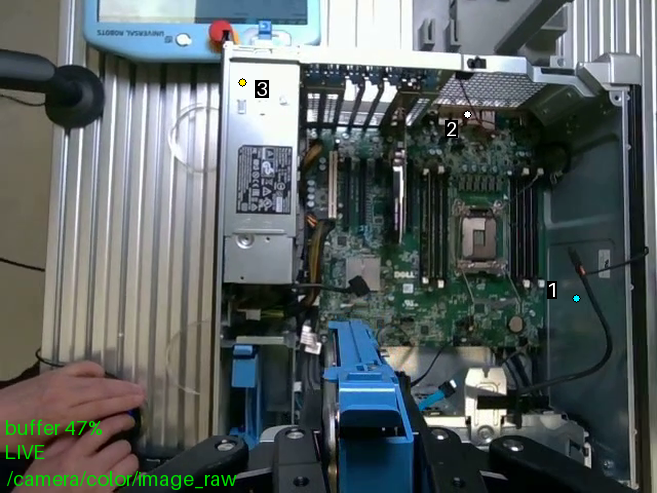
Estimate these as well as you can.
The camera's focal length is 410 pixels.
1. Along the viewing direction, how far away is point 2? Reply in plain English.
Roughly 0.522 metres from the viewpoint.
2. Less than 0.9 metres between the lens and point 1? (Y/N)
Y.
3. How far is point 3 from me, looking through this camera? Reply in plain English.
That's 0.381 metres.
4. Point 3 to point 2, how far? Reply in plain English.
roughly 0.299 metres
